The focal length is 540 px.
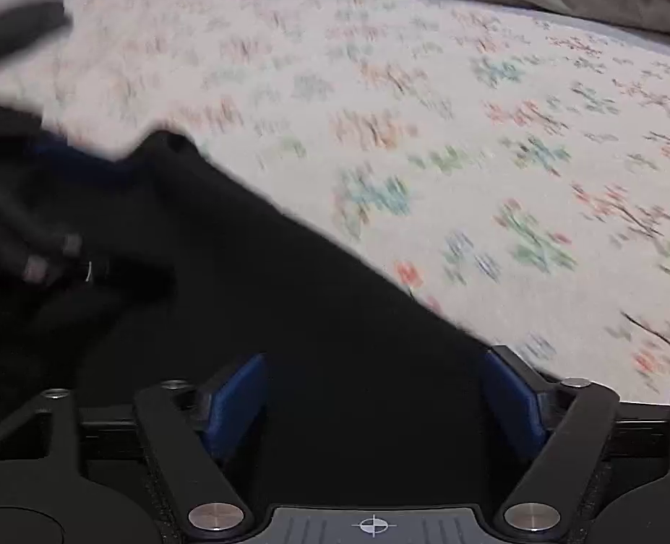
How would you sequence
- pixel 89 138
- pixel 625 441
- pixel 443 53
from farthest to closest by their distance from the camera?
pixel 443 53
pixel 89 138
pixel 625 441

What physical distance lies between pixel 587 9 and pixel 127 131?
0.496 metres

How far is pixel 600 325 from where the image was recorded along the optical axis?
0.197m

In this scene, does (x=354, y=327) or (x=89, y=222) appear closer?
(x=354, y=327)

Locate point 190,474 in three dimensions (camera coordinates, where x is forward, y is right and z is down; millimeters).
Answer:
(69, -20, 28)

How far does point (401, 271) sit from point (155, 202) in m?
0.128

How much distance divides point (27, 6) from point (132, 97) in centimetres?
45.3

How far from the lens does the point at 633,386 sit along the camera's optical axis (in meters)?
0.172

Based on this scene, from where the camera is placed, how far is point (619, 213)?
0.252m

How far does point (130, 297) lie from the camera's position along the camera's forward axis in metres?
0.210

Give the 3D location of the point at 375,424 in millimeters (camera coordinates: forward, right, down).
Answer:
(147, 11, 43)

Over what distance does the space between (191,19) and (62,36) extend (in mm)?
185

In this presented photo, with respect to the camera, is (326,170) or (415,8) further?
(415,8)

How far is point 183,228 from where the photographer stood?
244 millimetres

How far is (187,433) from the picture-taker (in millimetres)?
79

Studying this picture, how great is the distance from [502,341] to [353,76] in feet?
0.887

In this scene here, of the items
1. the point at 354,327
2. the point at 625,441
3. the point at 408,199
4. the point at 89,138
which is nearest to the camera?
the point at 625,441

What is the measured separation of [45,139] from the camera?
24.9 centimetres

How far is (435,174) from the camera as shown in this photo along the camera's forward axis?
0.933 ft

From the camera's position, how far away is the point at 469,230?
0.246 meters

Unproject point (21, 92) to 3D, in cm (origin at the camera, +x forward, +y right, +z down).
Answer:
(43.7, -30.6, -16.4)

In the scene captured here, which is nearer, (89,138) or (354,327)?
(354,327)

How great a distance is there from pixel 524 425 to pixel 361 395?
0.225 feet
